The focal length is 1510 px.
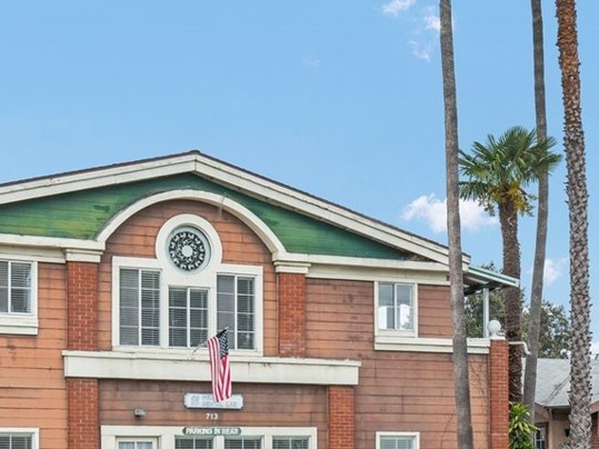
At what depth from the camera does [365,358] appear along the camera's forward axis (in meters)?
31.4

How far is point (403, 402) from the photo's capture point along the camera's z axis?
1251 inches

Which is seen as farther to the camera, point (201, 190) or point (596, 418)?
point (596, 418)

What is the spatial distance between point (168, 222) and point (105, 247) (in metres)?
1.48

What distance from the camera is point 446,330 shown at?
32559mm

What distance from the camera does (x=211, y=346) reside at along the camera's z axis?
94.1ft

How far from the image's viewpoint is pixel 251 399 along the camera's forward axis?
1188 inches

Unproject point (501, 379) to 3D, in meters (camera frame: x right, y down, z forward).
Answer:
(4.40, 3.37, 32.65)

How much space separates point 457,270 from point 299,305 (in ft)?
10.8

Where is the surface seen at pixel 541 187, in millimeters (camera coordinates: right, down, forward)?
(6504, -1001, 40344)

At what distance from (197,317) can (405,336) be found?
4661 mm

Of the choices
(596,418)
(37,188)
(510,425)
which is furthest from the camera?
(596,418)

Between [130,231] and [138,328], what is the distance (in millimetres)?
1889

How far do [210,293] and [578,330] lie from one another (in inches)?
358

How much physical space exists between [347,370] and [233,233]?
3.66 metres

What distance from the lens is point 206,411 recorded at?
2973cm

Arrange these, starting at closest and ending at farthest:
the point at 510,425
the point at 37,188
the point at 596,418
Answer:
the point at 37,188
the point at 510,425
the point at 596,418

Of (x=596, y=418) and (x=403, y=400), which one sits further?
(x=596, y=418)

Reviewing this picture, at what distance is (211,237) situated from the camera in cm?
3026

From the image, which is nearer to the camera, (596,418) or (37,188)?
(37,188)

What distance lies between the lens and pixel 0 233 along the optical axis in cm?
2832

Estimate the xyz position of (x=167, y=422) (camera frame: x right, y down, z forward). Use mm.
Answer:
(-2565, 3850, 29333)

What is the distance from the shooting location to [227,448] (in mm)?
29986
